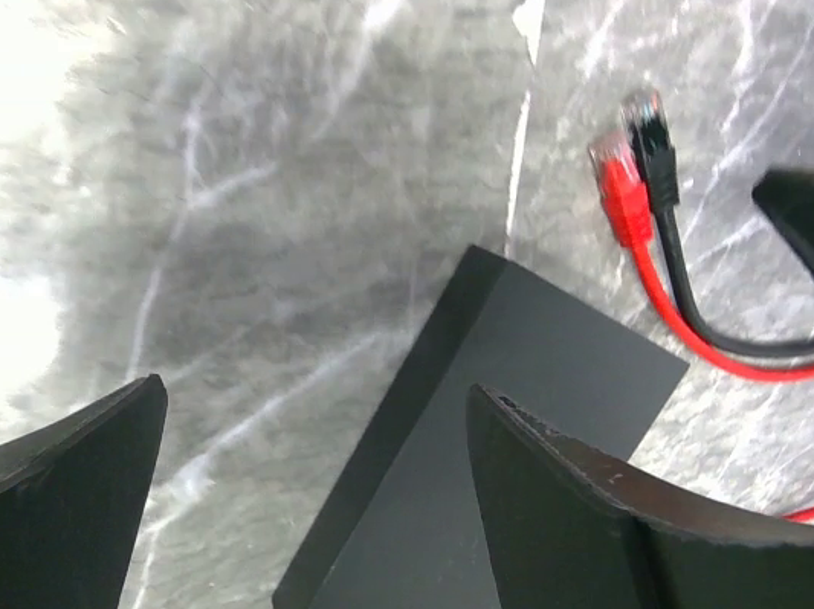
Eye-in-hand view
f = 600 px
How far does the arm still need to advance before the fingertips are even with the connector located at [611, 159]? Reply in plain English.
Along the gripper's pointing direction, the connector located at [611, 159] lies ahead of the fingertips by 3.8 inches.
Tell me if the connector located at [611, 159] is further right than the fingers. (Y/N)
Y
